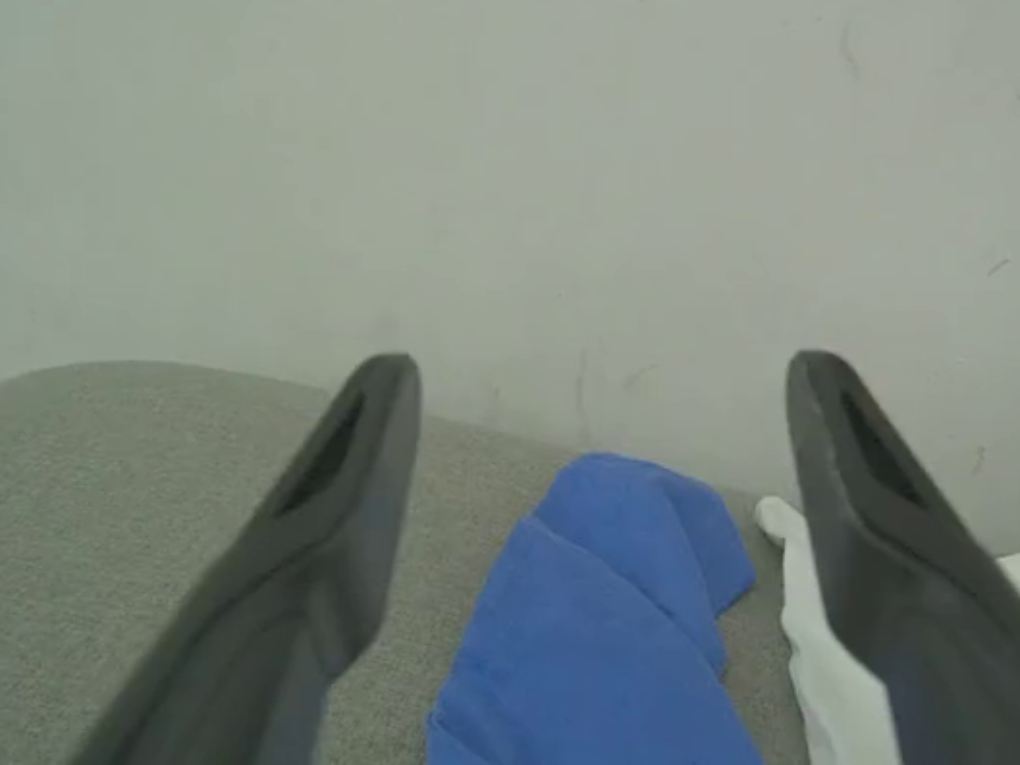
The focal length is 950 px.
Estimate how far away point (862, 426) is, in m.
0.09
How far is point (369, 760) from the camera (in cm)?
27.3
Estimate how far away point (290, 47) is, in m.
0.58
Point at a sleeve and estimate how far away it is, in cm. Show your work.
Pixel: (612, 712)
Endpoints: (427, 757), (731, 703)
Size in pixels = √((731 - 427)² + (757 - 703)²) = 309 px
True size ≈ 9.2 cm
Depth = focal length · true size / size in pixels = 950 · 9.2 / 309 = 28.3 cm
